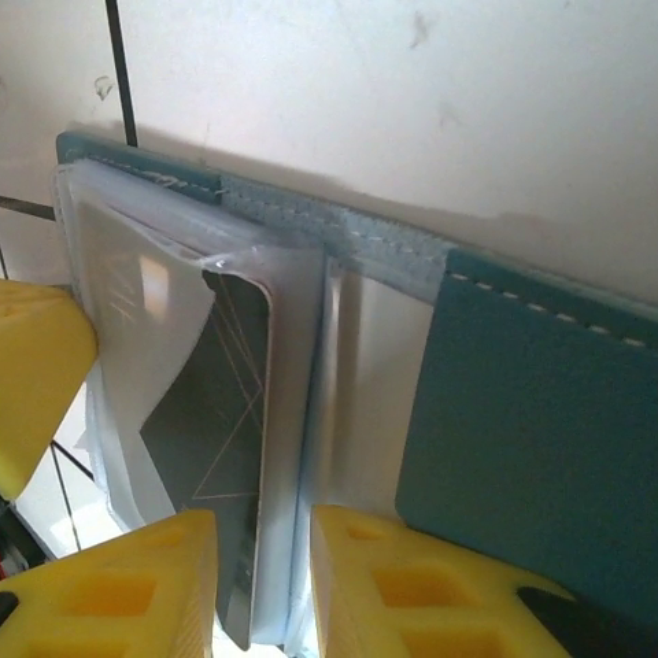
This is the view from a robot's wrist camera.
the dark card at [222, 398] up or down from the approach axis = up
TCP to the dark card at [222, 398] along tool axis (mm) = 10
